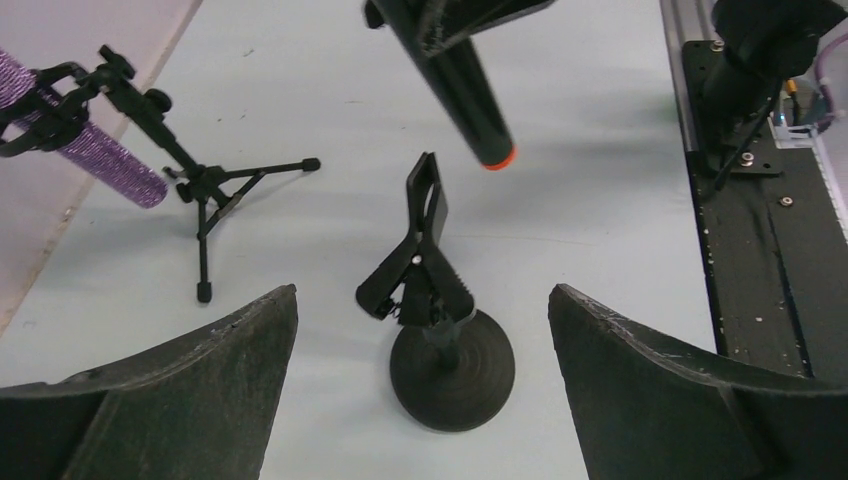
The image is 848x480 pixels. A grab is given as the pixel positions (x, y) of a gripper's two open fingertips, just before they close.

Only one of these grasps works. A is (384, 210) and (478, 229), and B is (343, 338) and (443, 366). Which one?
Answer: A

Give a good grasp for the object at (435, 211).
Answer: [[370, 223], [488, 250]]

